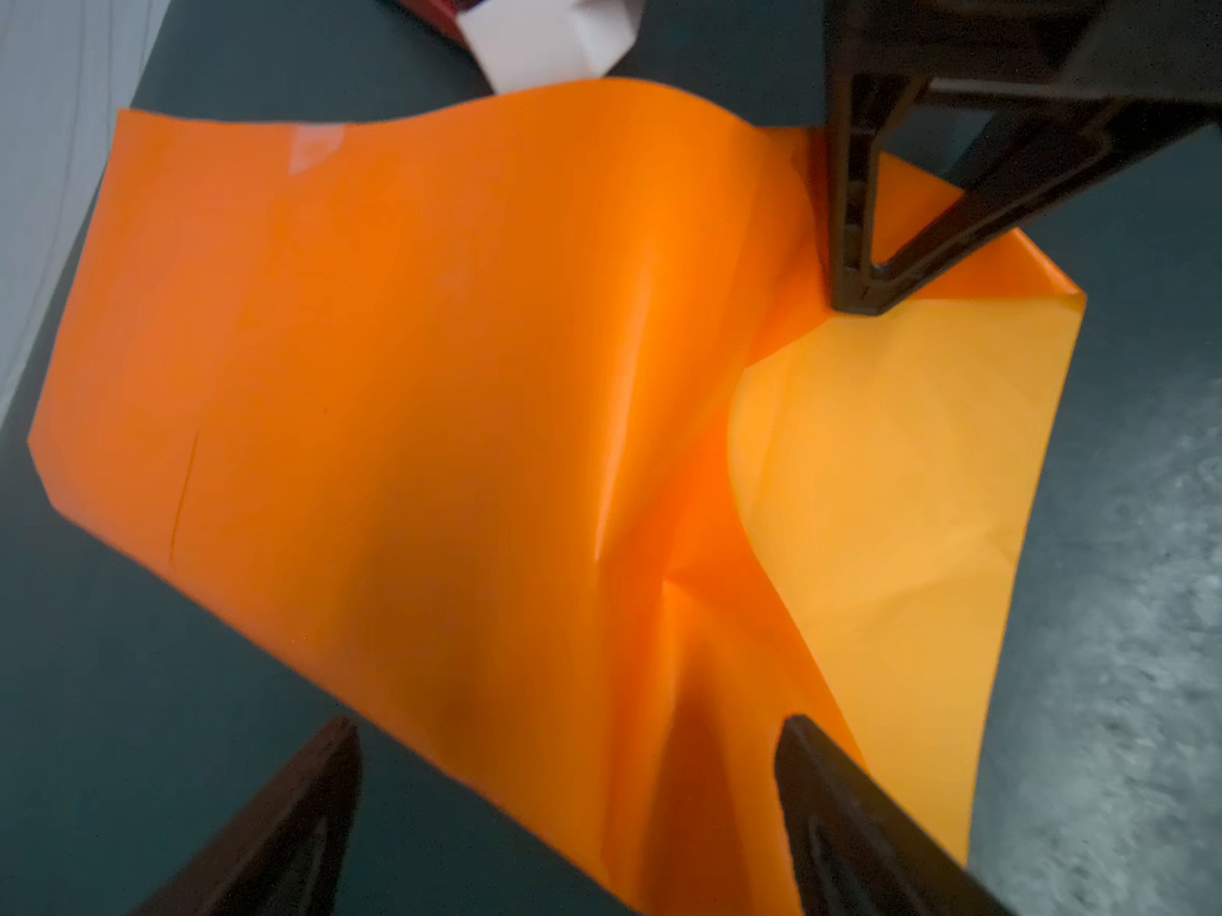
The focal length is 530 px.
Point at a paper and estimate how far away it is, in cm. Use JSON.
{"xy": [393, 366], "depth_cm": 12.7}
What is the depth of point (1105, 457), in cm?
12.6
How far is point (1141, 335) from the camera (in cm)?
12.7
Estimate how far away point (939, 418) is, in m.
0.140
